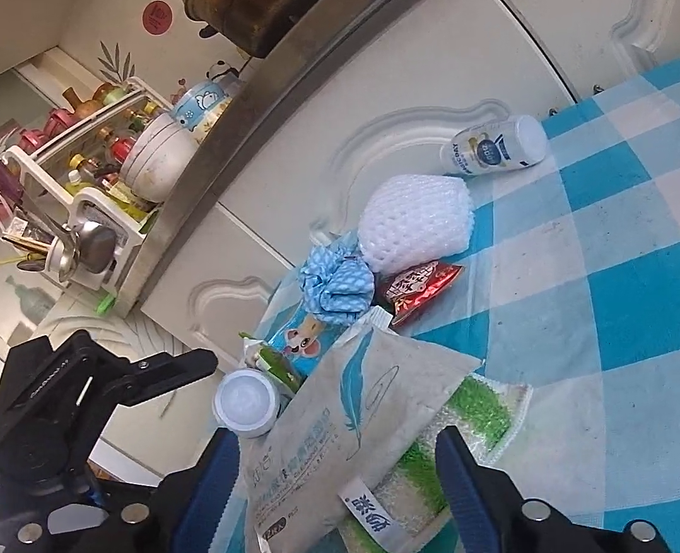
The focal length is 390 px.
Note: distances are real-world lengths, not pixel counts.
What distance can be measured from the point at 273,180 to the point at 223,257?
0.17 meters

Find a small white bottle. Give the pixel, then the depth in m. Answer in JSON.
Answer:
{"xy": [494, 148], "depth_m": 0.263}

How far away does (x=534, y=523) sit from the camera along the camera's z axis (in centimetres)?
6.2

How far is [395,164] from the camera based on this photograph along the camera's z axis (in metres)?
0.39

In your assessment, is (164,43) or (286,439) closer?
(286,439)

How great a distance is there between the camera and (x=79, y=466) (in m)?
0.15

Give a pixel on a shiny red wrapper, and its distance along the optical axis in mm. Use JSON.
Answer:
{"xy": [417, 288], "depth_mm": 230}

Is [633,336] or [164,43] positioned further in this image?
[164,43]

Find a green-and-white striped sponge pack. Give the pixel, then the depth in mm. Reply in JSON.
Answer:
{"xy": [416, 487], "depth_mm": 121}

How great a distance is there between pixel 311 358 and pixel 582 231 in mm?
197

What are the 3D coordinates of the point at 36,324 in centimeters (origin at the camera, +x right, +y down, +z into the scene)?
(-66.6, 7.6, 65.8)

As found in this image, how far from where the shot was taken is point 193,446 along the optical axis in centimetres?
78.0

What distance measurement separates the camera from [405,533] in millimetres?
111

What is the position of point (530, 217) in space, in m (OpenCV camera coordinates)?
(0.120, -0.041, 0.225)

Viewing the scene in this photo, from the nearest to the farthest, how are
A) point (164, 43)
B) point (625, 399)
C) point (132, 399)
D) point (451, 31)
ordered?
point (625, 399) → point (132, 399) → point (451, 31) → point (164, 43)

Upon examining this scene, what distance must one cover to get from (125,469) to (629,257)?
848mm

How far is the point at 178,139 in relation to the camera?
20.41 inches

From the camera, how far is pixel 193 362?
0.18 metres

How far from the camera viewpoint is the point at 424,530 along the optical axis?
0.360 ft

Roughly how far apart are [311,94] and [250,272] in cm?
29.3

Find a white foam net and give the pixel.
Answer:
[415, 221]

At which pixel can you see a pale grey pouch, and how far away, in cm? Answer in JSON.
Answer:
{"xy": [339, 423], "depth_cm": 16.0}
